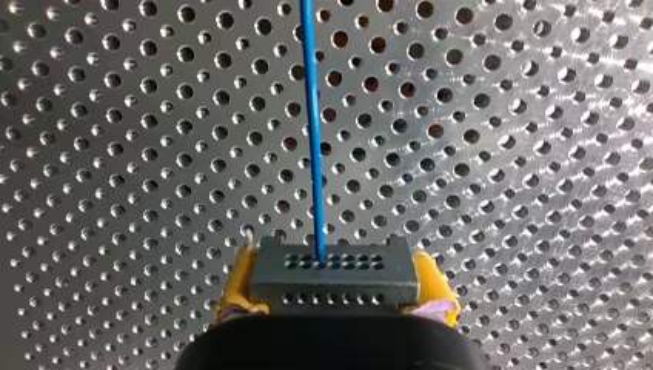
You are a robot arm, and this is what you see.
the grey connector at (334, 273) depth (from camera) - 0.116 m
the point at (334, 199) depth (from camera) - 0.283 m
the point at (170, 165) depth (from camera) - 0.275 m
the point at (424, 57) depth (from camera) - 0.244 m
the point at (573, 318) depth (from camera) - 0.305 m
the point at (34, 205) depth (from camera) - 0.290 m
